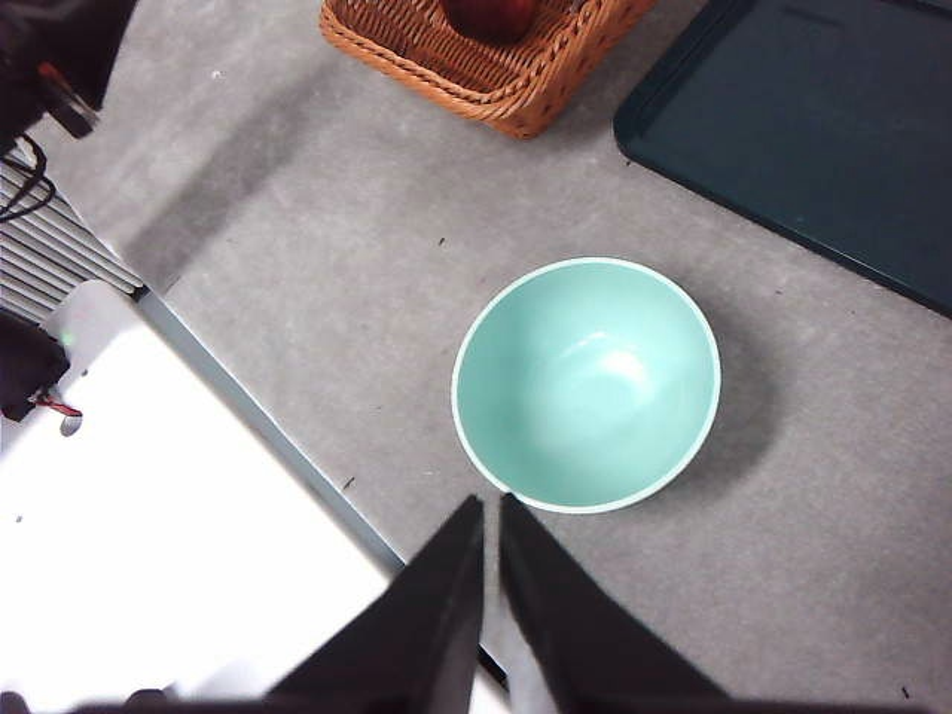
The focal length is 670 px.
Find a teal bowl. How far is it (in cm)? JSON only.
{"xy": [586, 372], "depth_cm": 35.4}
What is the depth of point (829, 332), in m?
0.321
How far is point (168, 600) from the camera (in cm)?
38.9
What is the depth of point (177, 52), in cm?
60.2
